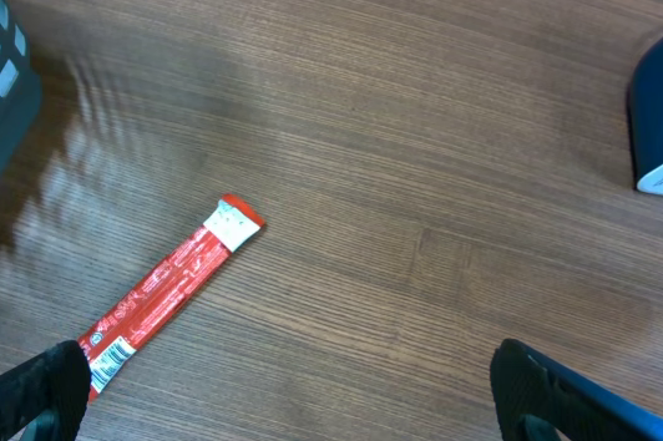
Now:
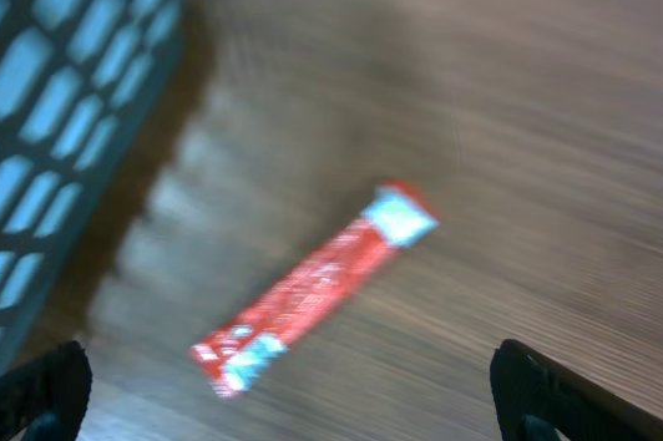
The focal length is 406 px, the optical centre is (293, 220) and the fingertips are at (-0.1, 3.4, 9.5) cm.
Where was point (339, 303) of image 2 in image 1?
[185, 303]
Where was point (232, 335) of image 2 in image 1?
[90, 343]
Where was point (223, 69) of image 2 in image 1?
[86, 112]
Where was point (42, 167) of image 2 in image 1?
out of view
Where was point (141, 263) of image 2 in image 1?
[5, 289]
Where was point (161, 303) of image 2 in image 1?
[24, 323]
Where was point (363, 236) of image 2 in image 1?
[205, 242]
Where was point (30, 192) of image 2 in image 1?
out of view
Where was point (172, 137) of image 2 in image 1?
[38, 174]
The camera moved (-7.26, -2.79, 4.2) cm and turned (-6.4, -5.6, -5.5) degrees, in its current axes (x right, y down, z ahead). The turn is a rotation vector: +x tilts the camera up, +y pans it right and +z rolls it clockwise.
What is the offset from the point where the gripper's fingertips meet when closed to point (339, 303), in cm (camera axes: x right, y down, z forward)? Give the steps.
Same point in image 1: (185, 303)
Lens distortion: small
Corrected for the turn = (185, 303) rotated by (6.4, 5.6, 5.5) degrees = (223, 247)
Disparity in x = 223 − 339 = -116 px
Pixels from centre = 223 − 293 = -70 px
Depth = (focal length × move right − pixels from centre × move ahead) / disparity = (406 × (-7.26) − (-70) × 4.2) / (-116) = (-2947.56 − (-294)) / (-116) = -2653.56 / (-116) = 22.9 cm
Right of the camera = (x − centre x) × depth / focal length = (339 − 293) × 22.9 / 406 = 2.6 cm
Down from the camera = (y − centre y) × depth / focal length = (303 − 220) × 22.9 / 406 = 4.7 cm
From the fingertips = (right, down, depth) − fingertips = (2.6, 4.7, 22.9) − (-0.1, 3.4, 9.5) = (2.7, 1.3, 13.4) cm
Between the fingers? no
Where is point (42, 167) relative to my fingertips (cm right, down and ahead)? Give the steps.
Same point in image 1: out of view, so can't triangulate
Estimated depth ≈ 16.1 cm
Right of the camera = (x − centre x) × depth / focal length = (42 − 293) × 16.1 / 406 = -10.0 cm
Down from the camera = (y − centre y) × depth / focal length = (167 − 220) × 16.1 / 406 = -2.1 cm
From the fingertips = (right, down, depth) − fingertips = (-10.0, -2.1, 16.1) − (-0.1, 3.4, 9.5) = (-9.9, -5.5, 6.6) cm
Between the fingers? no
